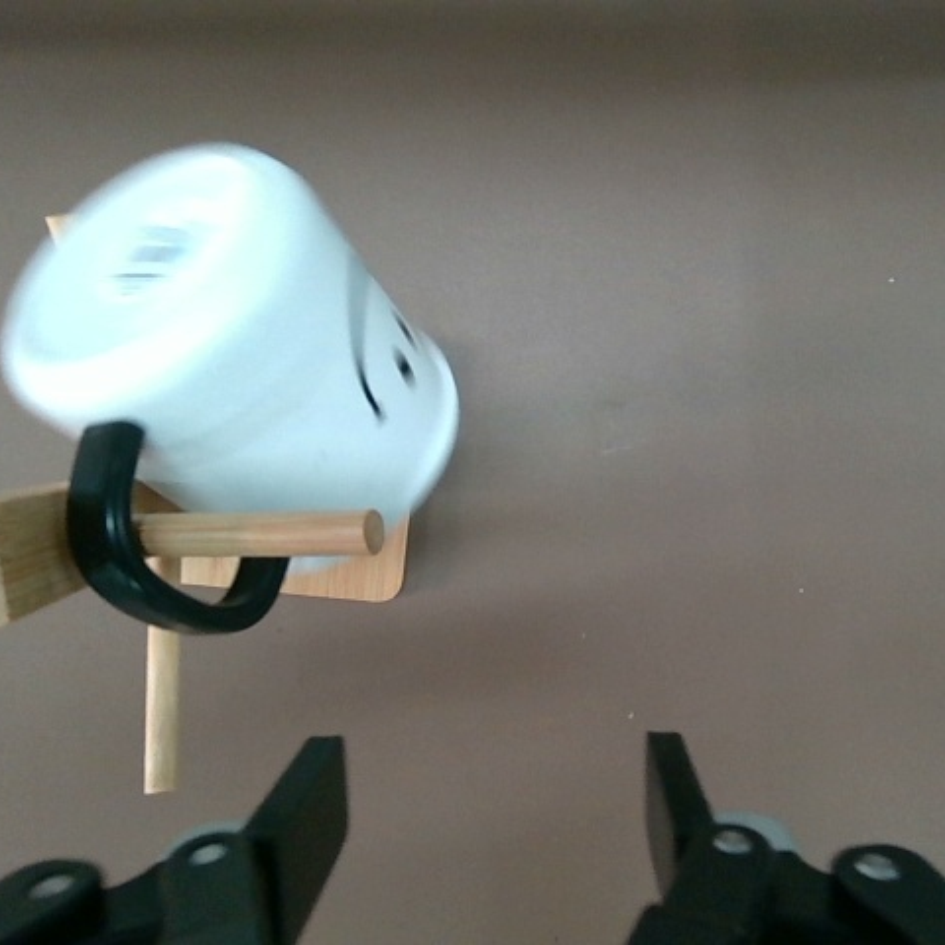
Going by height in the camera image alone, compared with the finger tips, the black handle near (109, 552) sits higher.
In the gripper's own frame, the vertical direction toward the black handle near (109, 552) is up.
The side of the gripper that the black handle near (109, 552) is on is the left.
